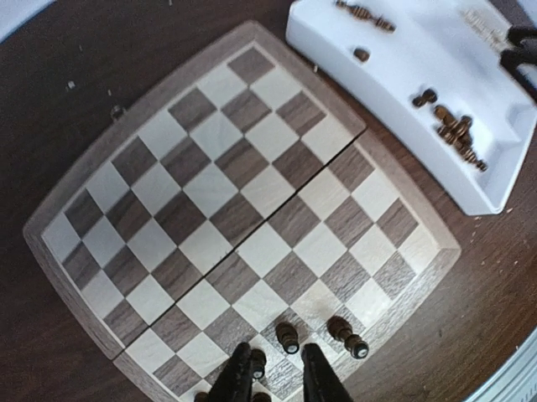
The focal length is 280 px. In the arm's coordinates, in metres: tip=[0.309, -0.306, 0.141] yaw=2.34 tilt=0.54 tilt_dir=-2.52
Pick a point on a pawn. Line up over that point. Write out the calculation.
Pawn: pixel (340, 328)
Going straight down, the gripper lands at: (266, 296)
Gap right in the picture ≈ 0.053 m
Gap up in the picture ≈ -0.024 m
Picture right, in the arm's axes = (cos(yaw), sin(yaw)) = (cos(2.34), sin(2.34)) = (-0.696, 0.718)
Picture up, in the arm's axes = (-sin(yaw), cos(yaw)) = (-0.718, -0.696)
Move = gap right · picture right + gap up · picture up = 0.053 · (-0.696, 0.718) + (-0.024) · (-0.718, -0.696) = (-0.020, 0.055) m
Target = tip + move = (0.309, -0.306) + (-0.020, 0.055) = (0.289, -0.251) m
Length of the move = √((-0.020)² + 0.055²) = 0.059 m
Lined up before moving (within 0.02 m)? 0.059 ≥ 0.02, so no
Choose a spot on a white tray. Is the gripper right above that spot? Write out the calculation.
White tray: pixel (433, 50)
Going straight down, the gripper lands at: (266, 296)
Gap right in the picture ≈ 0.189 m
Gap up in the picture ≈ 0.251 m
Picture right, in the arm's axes = (cos(yaw), sin(yaw)) = (cos(2.34), sin(2.34)) = (-0.696, 0.718)
Picture up, in the arm's axes = (-sin(yaw), cos(yaw)) = (-0.718, -0.696)
Move = gap right · picture right + gap up · picture up = 0.189 · (-0.696, 0.718) + 0.251 · (-0.718, -0.696) = (-0.312, -0.039) m
Target = tip + move = (0.309, -0.306) + (-0.312, -0.039) = (-0.003, -0.345) m
Length of the move = √((-0.312)² + (-0.039)²) = 0.314 m
Lined up (within 0.02 m)? 0.314 ≥ 0.02, so no
